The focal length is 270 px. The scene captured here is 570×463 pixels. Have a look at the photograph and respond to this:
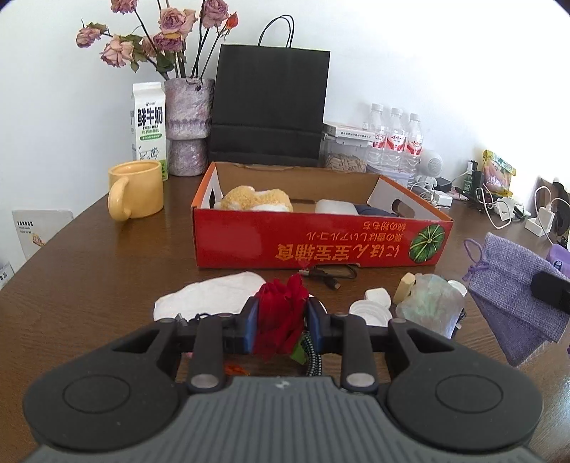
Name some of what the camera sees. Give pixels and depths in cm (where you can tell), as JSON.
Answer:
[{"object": "red box", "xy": [321, 242], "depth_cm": 28.7}, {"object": "lilac woven pouch", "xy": [513, 303]}, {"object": "yellow mug", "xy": [137, 191], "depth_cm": 36.4}]

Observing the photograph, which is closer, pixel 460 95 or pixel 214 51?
pixel 214 51

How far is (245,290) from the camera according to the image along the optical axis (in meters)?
0.241

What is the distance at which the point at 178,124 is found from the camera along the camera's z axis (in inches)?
21.01

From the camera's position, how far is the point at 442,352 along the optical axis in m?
0.064

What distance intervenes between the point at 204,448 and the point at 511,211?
36.06 inches

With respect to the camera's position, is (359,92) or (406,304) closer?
(406,304)

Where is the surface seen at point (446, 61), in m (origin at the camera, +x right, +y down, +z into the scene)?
(0.510, -0.554, 0.576)

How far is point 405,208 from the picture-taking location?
1.367 ft

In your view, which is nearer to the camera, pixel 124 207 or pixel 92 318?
pixel 92 318

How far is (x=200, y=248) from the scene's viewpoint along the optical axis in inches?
10.60

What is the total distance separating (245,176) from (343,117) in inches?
14.88

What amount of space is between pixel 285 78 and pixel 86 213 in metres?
0.496

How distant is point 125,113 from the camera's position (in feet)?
1.999

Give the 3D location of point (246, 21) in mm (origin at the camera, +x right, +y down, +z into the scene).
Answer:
(-97, -571, 523)

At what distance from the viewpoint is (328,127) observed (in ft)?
1.868

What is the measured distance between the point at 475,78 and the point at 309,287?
0.910 meters

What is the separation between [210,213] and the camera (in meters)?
0.251
